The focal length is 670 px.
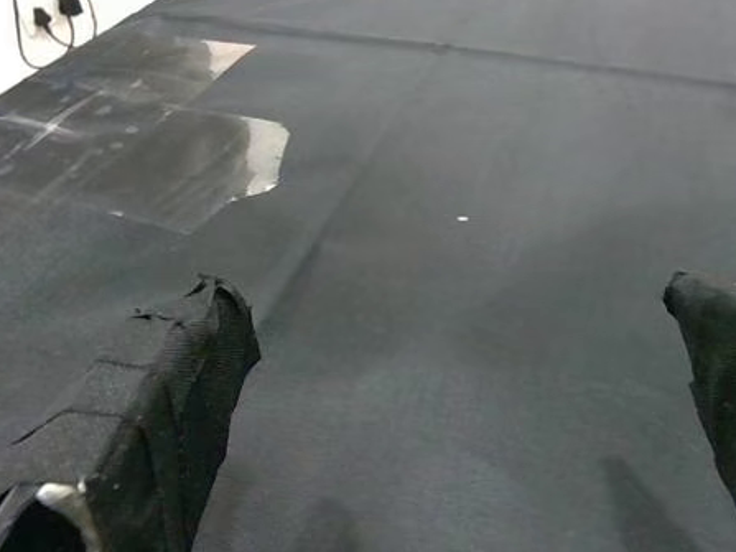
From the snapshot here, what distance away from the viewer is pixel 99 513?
0.212 ft

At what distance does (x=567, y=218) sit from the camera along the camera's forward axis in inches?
8.02

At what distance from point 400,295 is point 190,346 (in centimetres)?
10.9

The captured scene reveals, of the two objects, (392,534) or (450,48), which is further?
(450,48)

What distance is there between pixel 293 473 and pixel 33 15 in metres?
1.122

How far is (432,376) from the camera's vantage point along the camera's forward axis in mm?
167

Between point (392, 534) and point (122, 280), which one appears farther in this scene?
point (122, 280)

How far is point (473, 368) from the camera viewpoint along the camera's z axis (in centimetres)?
16.8

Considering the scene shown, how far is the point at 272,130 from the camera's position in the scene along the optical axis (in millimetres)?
256

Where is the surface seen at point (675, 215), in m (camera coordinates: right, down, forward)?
(0.095, -0.019, 0.200)

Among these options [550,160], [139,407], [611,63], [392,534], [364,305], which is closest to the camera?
[139,407]

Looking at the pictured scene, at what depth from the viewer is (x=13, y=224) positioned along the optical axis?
0.733ft

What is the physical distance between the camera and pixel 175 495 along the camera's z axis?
0.078 meters

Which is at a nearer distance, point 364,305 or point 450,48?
point 364,305

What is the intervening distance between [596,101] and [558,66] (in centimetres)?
3.1

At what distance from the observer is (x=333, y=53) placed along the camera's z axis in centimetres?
29.5

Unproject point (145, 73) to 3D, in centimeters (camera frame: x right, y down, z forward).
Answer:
(-9.8, -8.9, 29.9)

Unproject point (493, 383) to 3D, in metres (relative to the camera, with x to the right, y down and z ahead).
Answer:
(0.031, 0.026, 0.164)

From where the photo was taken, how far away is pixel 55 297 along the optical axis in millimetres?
198

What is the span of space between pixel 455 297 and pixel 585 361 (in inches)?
1.55

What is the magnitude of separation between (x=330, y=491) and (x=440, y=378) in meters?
0.039

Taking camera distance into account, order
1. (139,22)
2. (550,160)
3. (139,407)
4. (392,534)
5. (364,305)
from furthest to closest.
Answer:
(139,22) → (550,160) → (364,305) → (392,534) → (139,407)

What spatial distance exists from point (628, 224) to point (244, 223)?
0.119 meters
